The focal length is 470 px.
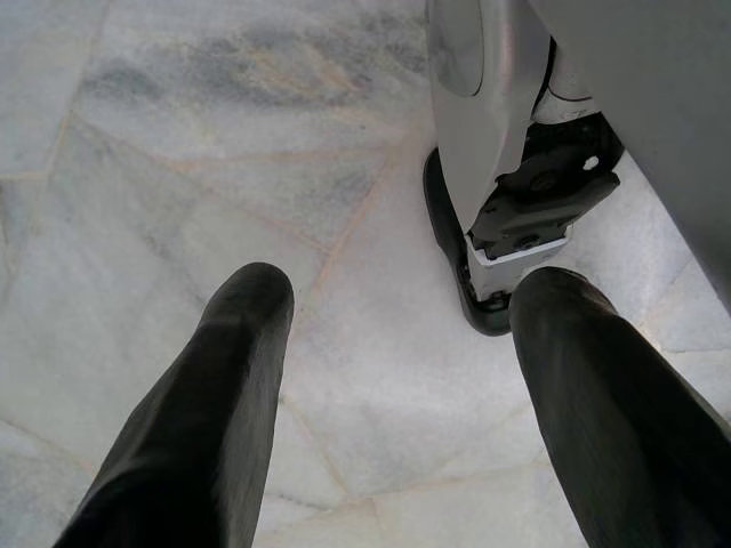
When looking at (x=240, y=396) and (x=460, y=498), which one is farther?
(x=460, y=498)

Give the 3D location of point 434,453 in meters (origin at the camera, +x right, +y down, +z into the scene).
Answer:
(0.078, 0.210, 0.538)

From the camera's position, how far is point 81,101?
19.44 inches

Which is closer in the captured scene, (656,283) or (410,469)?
(656,283)

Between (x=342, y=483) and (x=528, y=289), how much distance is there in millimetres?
522

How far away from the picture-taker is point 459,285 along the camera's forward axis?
0.464 m

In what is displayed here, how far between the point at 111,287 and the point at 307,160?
0.278 metres

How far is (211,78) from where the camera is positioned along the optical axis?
0.479m

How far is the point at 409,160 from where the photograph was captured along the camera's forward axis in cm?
47.8

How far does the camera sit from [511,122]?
16.7 cm

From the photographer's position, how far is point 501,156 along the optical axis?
184 millimetres

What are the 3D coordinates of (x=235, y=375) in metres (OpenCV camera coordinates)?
(-0.019, 0.014, 0.065)

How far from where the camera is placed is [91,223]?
0.524 metres

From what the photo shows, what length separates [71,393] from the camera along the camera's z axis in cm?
57.0

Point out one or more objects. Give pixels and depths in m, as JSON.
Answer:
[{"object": "floor", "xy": [173, 150], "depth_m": 0.498}]

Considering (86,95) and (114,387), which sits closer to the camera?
(86,95)

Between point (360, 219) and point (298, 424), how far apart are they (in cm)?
25.2

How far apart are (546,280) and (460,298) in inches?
15.43
